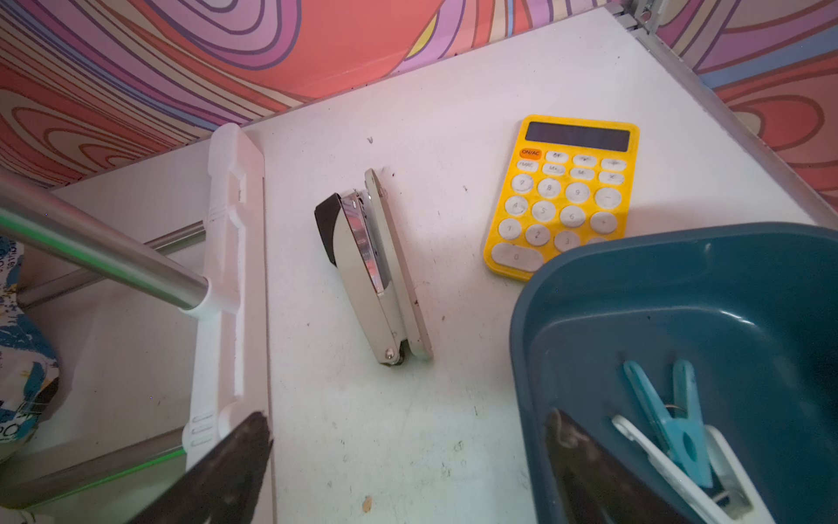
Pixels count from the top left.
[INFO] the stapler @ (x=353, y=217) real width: 5 cm
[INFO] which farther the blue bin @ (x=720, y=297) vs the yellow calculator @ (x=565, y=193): The yellow calculator
